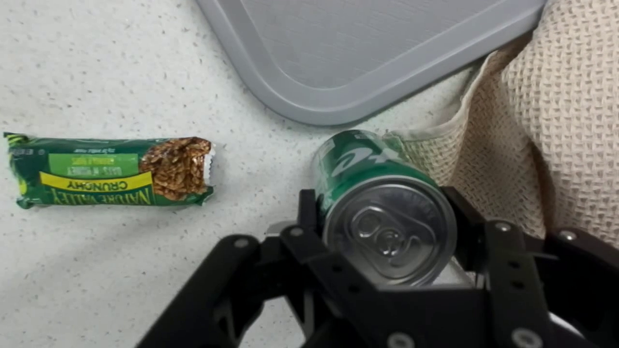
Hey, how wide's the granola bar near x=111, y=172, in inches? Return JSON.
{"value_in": 1.6}
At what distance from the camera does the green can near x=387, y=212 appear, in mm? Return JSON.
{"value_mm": 142}
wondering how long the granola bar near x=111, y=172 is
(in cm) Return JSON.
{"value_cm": 11.9}
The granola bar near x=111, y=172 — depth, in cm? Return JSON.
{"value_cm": 21.1}
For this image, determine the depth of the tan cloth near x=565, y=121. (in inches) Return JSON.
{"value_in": 6.3}
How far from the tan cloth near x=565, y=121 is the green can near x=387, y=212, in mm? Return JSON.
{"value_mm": 95}
